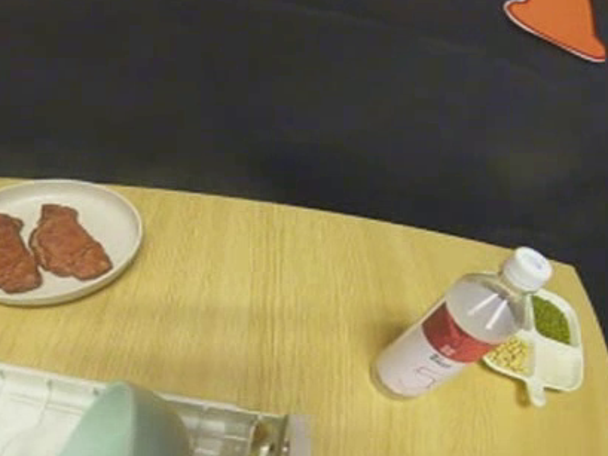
(1) How far is point <161, 198> located from the plastic bottle at pixel <452, 326> (cm)? A rough figure will do. Reply in plain English.
Solution: Estimated: 34 cm.
(2) How far is point <339, 247> located from the light wooden table at pixel <237, 293> (cm)? A rough figure will do. Reply in plain English.
Solution: Estimated: 14 cm.
(3) How far is point <222, 266> located from the round dish at pixel <42, 242> (cm)? A rough figure will do. Reply in plain English.
Solution: Estimated: 17 cm.
(4) How far is point <0, 247> located from point <269, 323> (cm)? A rough figure will do. Reply in plain English.
Solution: Estimated: 26 cm.
(5) How far back from the plastic bottle at pixel <452, 326> is the round dish at pixel <42, 242> along the optical axis (cm)? A rough figure will do. Reply in plain English.
Solution: 8 cm more distance.
(6) please estimate depth for the light wooden table at pixel <237, 293>
I need it in cm. A rough figure will do. Reply in plain English.
Solution: Roughly 44 cm from the viewpoint.
(7) Depth comparison between point <339, 247> and point <0, 247>: which is farther? Reply in plain English.
Solution: Point <339, 247> lies farther out.
